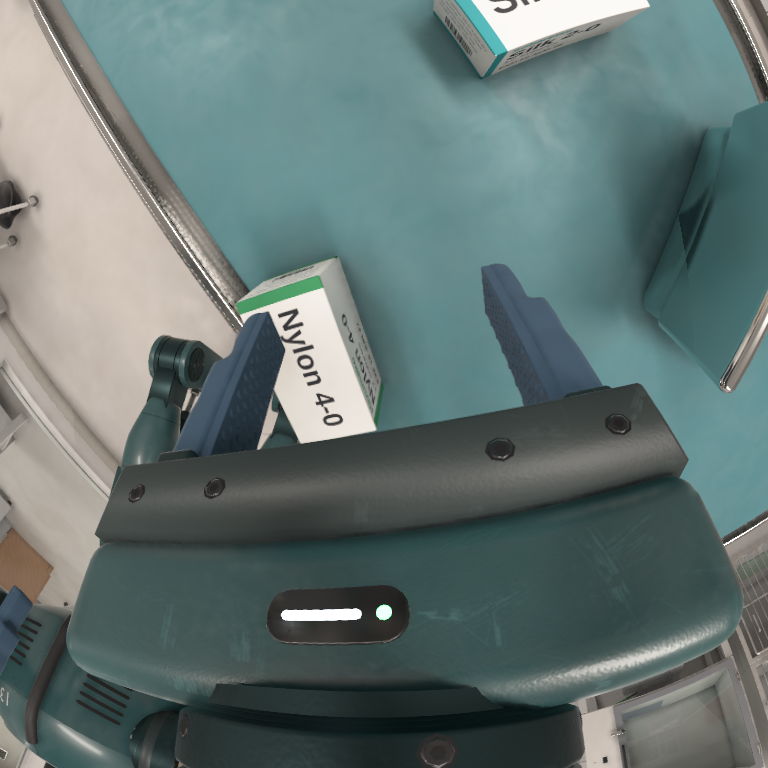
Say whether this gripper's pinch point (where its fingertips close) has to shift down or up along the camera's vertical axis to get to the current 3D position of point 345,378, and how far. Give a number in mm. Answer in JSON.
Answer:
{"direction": "down", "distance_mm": 25}

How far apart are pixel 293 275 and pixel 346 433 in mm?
116

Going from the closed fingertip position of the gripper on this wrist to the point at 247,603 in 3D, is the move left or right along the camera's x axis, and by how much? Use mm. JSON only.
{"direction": "left", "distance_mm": 16}

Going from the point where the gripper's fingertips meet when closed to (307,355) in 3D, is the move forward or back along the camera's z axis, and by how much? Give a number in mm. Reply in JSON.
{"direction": "forward", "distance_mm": 101}

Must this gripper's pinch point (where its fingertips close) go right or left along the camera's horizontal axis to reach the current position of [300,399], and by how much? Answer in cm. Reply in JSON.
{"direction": "left", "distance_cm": 5.5}

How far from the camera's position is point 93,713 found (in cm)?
23.2

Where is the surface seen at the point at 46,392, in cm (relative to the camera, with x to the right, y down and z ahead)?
(-154.0, 3.9, 134.7)

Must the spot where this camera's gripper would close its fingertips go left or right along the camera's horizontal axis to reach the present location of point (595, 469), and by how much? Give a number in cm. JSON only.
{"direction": "right", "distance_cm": 3.4}

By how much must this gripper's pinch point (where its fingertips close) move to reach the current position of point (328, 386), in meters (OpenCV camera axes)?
(-0.034, 0.031, 0.112)

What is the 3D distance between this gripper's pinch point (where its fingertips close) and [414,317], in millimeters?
149

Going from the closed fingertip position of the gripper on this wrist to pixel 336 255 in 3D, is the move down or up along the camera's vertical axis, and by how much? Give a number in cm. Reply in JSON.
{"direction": "up", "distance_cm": 6.4}

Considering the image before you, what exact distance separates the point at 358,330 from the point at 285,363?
6.1cm

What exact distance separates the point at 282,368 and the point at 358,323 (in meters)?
0.068

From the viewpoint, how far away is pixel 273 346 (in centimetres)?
14.8

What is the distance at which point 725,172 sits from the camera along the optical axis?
0.158 meters

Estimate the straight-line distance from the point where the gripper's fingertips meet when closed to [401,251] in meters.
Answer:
0.138

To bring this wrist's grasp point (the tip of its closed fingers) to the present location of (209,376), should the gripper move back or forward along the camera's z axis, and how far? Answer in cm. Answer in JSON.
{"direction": "back", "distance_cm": 2.9}

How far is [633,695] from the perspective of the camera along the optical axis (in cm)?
146.3

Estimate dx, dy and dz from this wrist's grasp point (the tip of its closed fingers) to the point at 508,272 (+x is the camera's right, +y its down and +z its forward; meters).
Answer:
(0.046, -0.010, -0.020)

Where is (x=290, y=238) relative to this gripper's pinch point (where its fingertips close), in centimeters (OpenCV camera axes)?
(-6.6, -7.8, 12.2)
